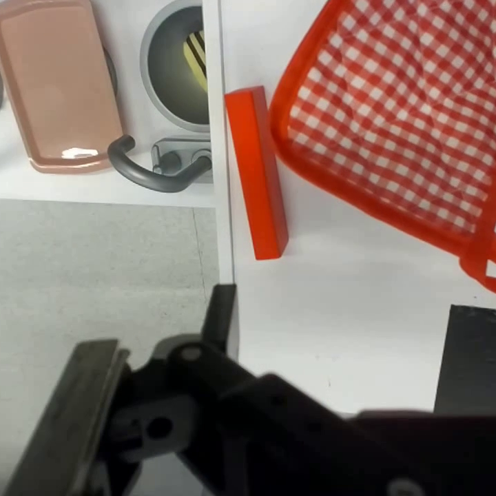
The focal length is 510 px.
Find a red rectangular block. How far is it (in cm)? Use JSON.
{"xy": [258, 175], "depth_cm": 26.3}
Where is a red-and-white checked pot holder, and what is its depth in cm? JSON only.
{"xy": [410, 109], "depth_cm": 20.7}
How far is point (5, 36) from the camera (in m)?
0.660
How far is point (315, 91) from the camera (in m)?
0.193
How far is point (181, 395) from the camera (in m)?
0.110
